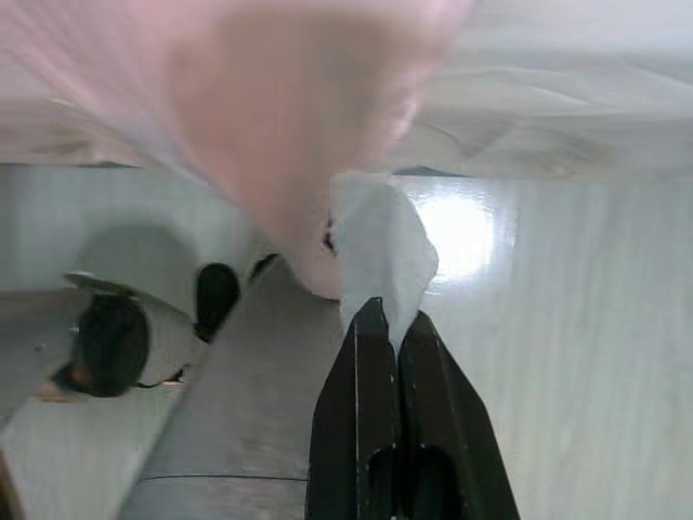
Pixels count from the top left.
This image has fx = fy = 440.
Depth reading at pixel <571, 302>? Report lengths in mm. Answer: Looks like 678 mm.
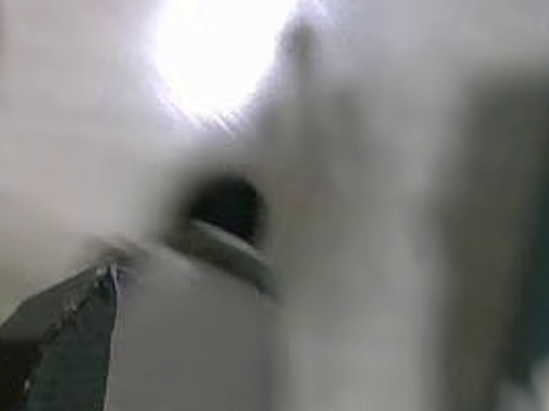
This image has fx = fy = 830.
Depth reading at pixel <273, 225>? Report lengths in mm. Answer: Looks like 620 mm.
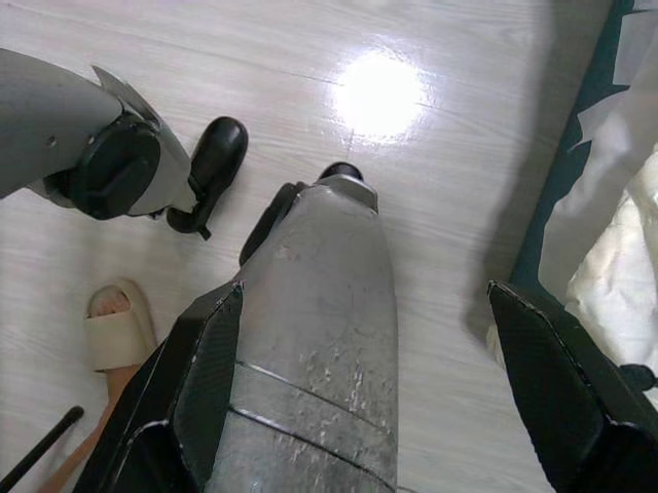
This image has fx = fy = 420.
Depth reading at pixel <327, 161>? Report lengths in mm. Answer: Looks like 602 mm.
